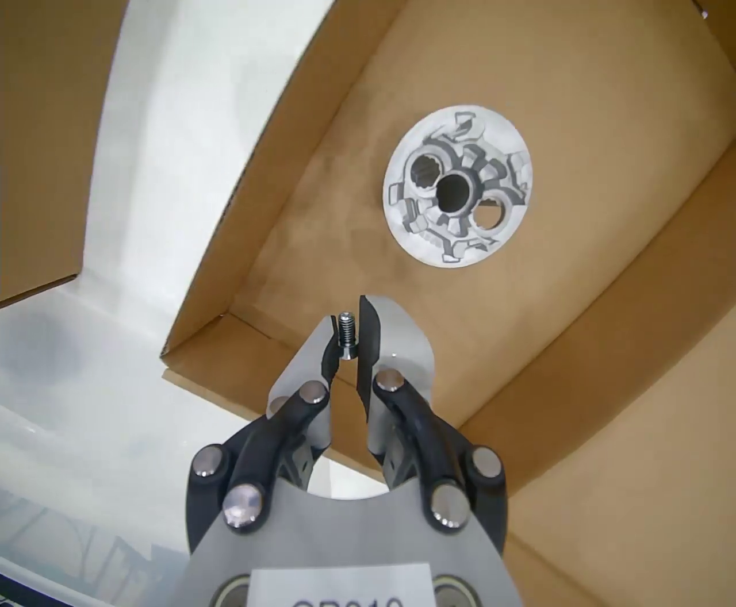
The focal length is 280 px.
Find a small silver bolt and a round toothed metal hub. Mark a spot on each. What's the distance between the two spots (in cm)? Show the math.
Small silver bolt: pixel (345, 335), depth ≈ 11.8 cm
Round toothed metal hub: pixel (457, 186), depth ≈ 10.6 cm
Gap across the image ≈ 7.4 cm
Depth gap = 11.8 - 10.6 = 1.2 cm
Total distance = sqrt(gap across the image^2 + depth gap^2) = sqrt(7.4^2 + 1.2^2) = 7.5 cm
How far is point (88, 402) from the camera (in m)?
0.22
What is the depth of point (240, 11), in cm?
12.9
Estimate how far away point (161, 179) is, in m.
0.16
